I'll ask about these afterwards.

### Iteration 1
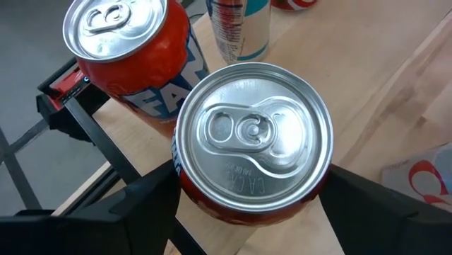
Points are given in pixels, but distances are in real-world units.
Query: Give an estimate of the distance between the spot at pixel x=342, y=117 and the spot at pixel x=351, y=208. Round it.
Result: ~6 inches

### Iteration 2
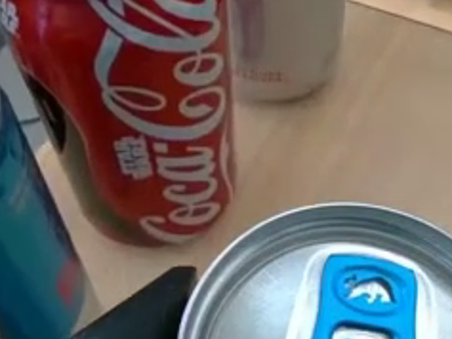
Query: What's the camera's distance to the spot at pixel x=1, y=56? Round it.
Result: Estimated at 71 inches.
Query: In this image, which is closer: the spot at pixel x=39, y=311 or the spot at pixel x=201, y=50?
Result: It's the spot at pixel x=39, y=311.
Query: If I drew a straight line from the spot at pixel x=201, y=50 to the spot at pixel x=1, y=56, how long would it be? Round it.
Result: ~70 inches
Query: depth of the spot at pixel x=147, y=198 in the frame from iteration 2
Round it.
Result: About 9 inches from the camera.

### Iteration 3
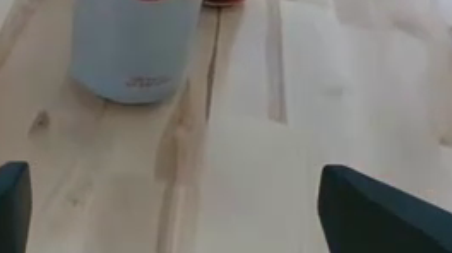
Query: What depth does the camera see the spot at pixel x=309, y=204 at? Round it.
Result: Looks like 11 inches.
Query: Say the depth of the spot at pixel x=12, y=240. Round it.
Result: 4 inches from the camera.
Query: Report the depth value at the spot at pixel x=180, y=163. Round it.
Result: The spot at pixel x=180, y=163 sits about 11 inches away.
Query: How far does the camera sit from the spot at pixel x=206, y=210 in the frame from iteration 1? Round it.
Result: That's 3 inches.
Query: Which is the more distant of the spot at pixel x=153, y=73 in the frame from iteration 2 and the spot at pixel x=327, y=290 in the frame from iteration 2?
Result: The spot at pixel x=153, y=73 in the frame from iteration 2, I'd say.

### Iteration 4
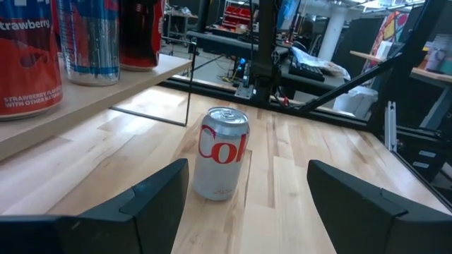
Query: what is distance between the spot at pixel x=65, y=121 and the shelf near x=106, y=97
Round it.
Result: Roughly 2 inches in a straight line.
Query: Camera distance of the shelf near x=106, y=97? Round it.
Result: 9 inches, roughly.
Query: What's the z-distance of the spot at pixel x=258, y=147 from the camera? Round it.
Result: About 20 inches.
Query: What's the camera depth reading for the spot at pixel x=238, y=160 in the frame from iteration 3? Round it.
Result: 11 inches or so.
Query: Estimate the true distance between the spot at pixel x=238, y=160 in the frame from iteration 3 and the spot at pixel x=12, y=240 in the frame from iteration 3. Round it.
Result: Approximately 8 inches.
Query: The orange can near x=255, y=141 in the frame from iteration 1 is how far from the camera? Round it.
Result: Its depth is about 3 inches.
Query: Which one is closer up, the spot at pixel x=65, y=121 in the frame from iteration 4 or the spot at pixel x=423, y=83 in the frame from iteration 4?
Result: The spot at pixel x=65, y=121 in the frame from iteration 4 is closest.
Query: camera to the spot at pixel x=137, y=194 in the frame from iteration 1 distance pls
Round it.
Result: Somewhere near 3 inches.
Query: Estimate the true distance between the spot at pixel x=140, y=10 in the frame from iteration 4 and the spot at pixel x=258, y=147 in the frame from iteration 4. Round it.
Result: roughly 13 inches
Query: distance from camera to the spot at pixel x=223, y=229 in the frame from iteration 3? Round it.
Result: It's 10 inches away.
